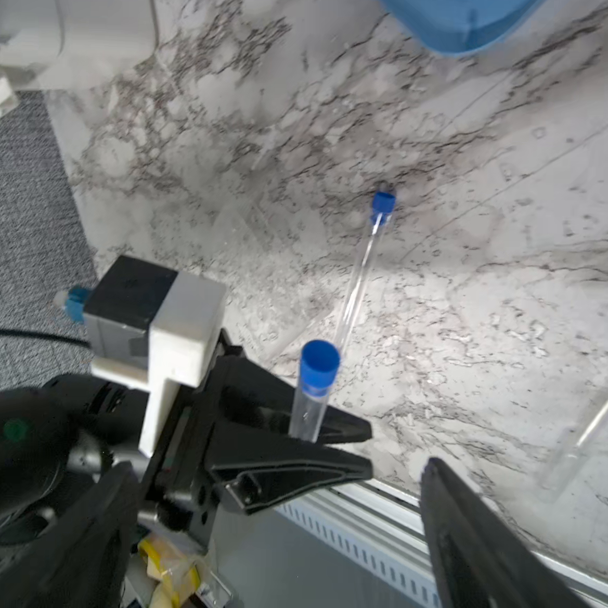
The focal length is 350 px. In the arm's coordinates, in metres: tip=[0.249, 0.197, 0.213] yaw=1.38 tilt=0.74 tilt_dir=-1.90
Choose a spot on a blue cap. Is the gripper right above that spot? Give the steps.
Blue cap: pixel (320, 355)
Where the gripper would land: (470, 277)
Gap right in the picture: about -0.018 m
Gap up in the picture: about 0.007 m (measured parallel to the ground, though from here the point appears below the landing spot)
Picture right, in the arm's axes = (cos(yaw), sin(yaw)) = (cos(1.38), sin(1.38)) = (0.190, 0.982)
Picture up, in the arm's axes = (-sin(yaw), cos(yaw)) = (-0.982, 0.190)
Move = gap right * picture right + gap up * picture up = -0.018 * (0.190, 0.982) + 0.007 * (-0.982, 0.190) = (-0.010, -0.016) m
Goal = tip + move = (0.249, 0.197) + (-0.010, -0.016) = (0.239, 0.181) m
Distance to move = sqrt((-0.010)^2 + (-0.016)^2) = 0.019 m
Lined up (within 0.02 m)? 0.019 < 0.02, so yes
